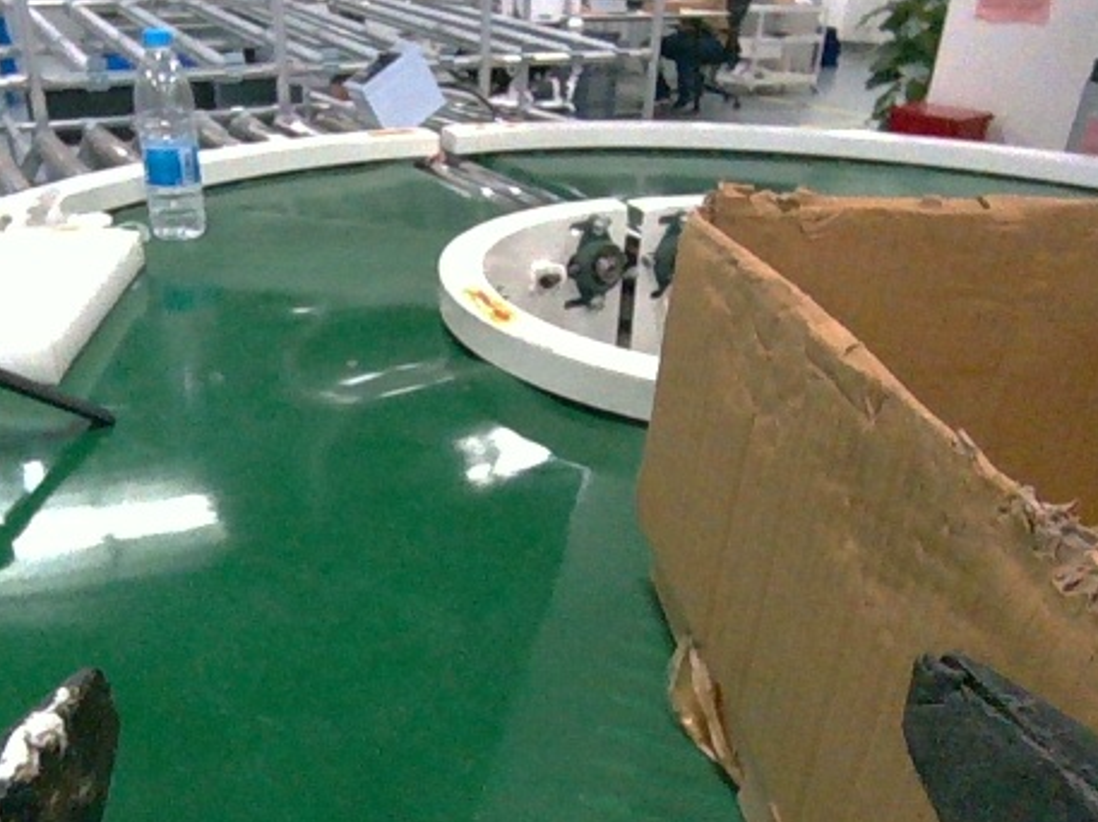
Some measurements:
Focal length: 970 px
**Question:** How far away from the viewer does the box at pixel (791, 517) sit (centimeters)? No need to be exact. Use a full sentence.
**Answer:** Along the camera's viewing axis, the box at pixel (791, 517) is 31 cm out.

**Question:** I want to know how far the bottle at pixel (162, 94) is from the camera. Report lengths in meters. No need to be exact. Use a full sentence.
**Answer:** The bottle at pixel (162, 94) is at a depth of 1.02 m.

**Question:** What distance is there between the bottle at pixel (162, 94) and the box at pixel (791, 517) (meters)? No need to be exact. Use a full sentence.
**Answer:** A straight line from the bottle at pixel (162, 94) to the box at pixel (791, 517) would be 0.92 m long.

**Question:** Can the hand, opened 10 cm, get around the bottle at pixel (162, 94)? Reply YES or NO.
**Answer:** YES

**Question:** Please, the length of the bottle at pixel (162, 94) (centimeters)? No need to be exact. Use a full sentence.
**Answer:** A ruler laid along the bottle at pixel (162, 94) would read about 22 cm.

